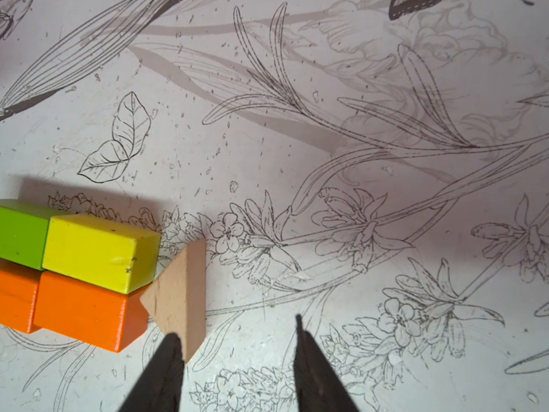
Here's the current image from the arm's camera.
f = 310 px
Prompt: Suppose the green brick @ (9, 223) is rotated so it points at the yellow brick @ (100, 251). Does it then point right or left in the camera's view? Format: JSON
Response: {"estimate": "right"}

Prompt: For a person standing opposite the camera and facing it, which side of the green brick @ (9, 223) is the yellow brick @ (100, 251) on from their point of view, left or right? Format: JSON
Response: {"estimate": "left"}

